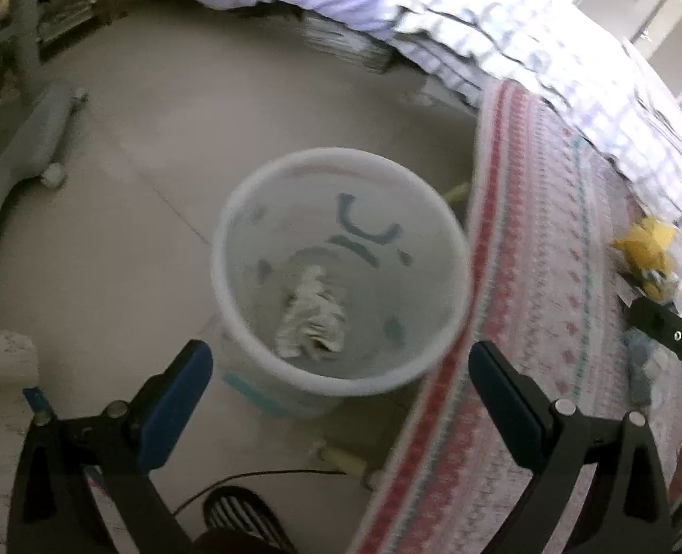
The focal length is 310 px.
How far back from the lens is the white bin near x=340, y=269? Measure in centimetres. Tell me briefly. Don't guess: give "absent" if it isn't shown. That's 37.0 cm.
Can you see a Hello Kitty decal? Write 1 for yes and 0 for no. 0
patterned bedspread visible? Write 1 for yes and 0 for no. 1
